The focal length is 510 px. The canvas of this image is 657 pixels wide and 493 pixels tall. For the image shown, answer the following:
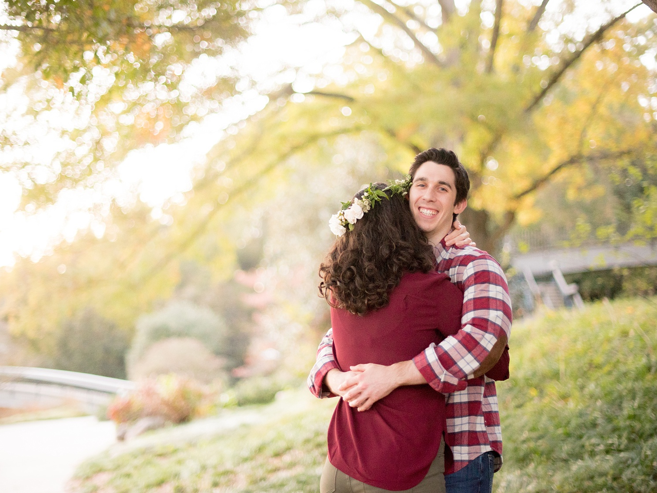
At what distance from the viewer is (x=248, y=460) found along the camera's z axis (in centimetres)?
514

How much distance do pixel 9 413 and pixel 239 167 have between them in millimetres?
4147

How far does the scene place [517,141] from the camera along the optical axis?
497 cm

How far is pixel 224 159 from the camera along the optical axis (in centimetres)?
594

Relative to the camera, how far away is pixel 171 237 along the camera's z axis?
5.97 metres

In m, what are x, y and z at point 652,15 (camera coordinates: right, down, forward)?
(3.61, -2.58, 5.70)

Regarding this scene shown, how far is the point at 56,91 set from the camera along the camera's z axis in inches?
140

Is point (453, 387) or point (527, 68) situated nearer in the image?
point (453, 387)

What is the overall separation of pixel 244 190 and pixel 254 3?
7.28 feet

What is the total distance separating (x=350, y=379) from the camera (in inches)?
66.4

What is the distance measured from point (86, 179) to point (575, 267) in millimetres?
8619

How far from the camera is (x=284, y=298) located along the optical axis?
12336mm

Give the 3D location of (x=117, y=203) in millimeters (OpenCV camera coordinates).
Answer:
(-2154, -434, 5172)

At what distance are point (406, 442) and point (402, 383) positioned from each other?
7.0 inches

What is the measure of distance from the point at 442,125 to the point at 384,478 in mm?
3710

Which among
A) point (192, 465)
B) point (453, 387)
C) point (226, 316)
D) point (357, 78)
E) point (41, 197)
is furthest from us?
point (226, 316)

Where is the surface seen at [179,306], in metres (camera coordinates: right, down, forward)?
(-4.48, 1.82, 15.31)

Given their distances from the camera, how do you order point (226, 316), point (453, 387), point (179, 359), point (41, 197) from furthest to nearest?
point (226, 316), point (179, 359), point (41, 197), point (453, 387)

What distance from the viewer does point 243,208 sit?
671 cm

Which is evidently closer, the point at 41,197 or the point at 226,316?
the point at 41,197

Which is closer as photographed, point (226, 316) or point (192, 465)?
point (192, 465)

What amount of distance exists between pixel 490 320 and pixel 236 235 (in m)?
6.40

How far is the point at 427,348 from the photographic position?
165 cm
